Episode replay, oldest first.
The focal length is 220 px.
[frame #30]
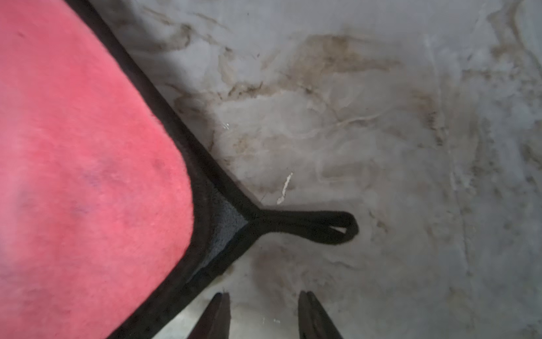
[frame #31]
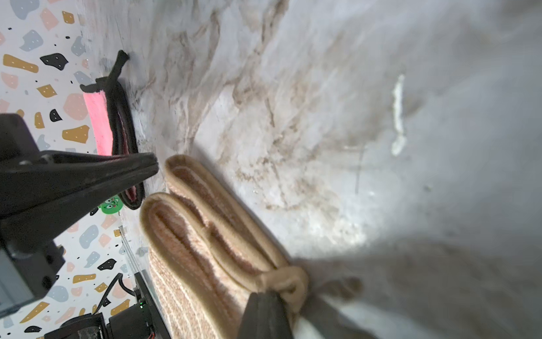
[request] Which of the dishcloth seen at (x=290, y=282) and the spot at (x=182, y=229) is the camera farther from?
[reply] the spot at (x=182, y=229)
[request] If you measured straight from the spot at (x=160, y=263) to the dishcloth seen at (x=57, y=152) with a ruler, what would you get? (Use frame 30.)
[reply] 2.5 inches
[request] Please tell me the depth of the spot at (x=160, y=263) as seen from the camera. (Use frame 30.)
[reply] 4.1 inches
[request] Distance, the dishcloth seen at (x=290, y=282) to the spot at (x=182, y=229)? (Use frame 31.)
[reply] 3.0 inches
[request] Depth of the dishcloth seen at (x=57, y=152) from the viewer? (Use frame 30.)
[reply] 3.7 inches
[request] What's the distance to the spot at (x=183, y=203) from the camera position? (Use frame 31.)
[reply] 5.0 inches
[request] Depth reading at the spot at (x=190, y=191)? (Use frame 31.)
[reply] 4.7 inches
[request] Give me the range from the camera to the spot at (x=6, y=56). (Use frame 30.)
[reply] 3.7 inches
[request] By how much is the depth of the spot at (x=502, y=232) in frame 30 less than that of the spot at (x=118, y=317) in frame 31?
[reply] 9.0 inches
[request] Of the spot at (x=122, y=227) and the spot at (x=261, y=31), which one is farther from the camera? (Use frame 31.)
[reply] the spot at (x=122, y=227)
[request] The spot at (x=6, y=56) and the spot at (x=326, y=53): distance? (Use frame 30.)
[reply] 5.8 inches
